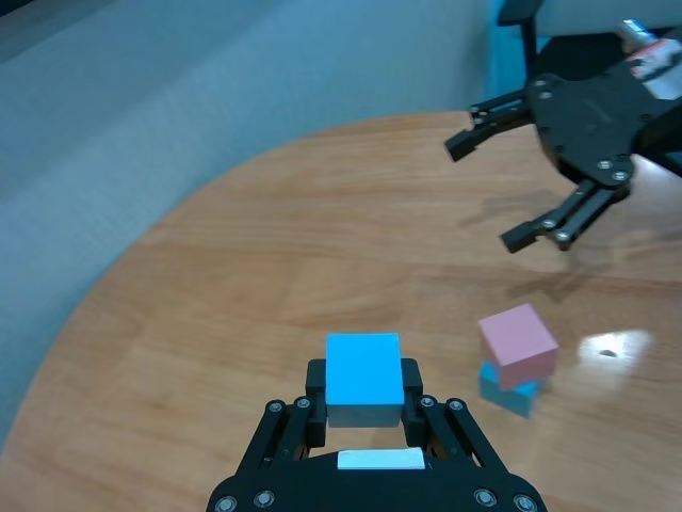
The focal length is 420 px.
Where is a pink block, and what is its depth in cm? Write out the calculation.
Pixel: (519, 346)
Opposite edges: (508, 311), (532, 379)
Apparent size = √((532 - 508)² + (379 - 311)²) = 72 px
Actual size ≈ 3.8 cm
Depth = focal length · actual size / apparent size = 420 · 3.8 / 72 = 22.2 cm
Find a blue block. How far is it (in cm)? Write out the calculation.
Pixel: (366, 394)
Opposite edges: (364, 334), (364, 427)
Apparent size = 427 - 334 = 93 px
Actual size ≈ 3.5 cm
Depth = focal length · actual size / apparent size = 420 · 3.5 / 93 = 15.8 cm
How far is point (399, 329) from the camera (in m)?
0.314
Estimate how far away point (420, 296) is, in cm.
32.8
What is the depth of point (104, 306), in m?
0.436
